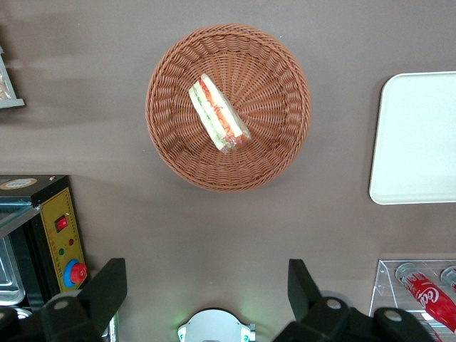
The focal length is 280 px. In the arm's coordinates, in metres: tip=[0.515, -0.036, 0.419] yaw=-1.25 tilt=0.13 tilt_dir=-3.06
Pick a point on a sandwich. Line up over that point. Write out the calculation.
Sandwich: pixel (219, 115)
Going straight down, the gripper lands at: (228, 140)
Error right in the image ≈ -0.013 m
Error up in the image ≈ 0.060 m
Image right, in the arm's axes = (cos(yaw), sin(yaw)) = (cos(-1.25), sin(-1.25)) = (0.315, -0.949)
Image up, in the arm's axes = (-sin(yaw), cos(yaw)) = (0.949, 0.315)
Move = error right × image right + error up × image up = -0.013 × (0.315, -0.949) + 0.060 × (0.949, 0.315) = (0.053, 0.031) m
Target = tip + move = (0.515, -0.036) + (0.053, 0.031) = (0.568, -0.005) m
Length of the move = √(0.053² + 0.031²) = 0.061 m
Lined up to begin with (within 0.02 m)? 0.061 ≥ 0.02, so no
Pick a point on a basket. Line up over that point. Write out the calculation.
Basket: pixel (271, 157)
Going straight down, the gripper lands at: (228, 140)
Error right in the image ≈ 0.083 m
Error up in the image ≈ -0.029 m
Image right, in the arm's axes = (cos(yaw), sin(yaw)) = (cos(-1.25), sin(-1.25)) = (0.315, -0.949)
Image up, in the arm's axes = (-sin(yaw), cos(yaw)) = (0.949, 0.315)
Move = error right × image right + error up × image up = 0.083 × (0.315, -0.949) + (-0.029) × (0.949, 0.315) = (-0.001, -0.088) m
Target = tip + move = (0.515, -0.036) + (-0.001, -0.088) = (0.514, -0.124) m
Length of the move = √((-0.001)² + (-0.088)²) = 0.088 m
Lined up to begin with (within 0.02 m)? 0.088 ≥ 0.02, so no
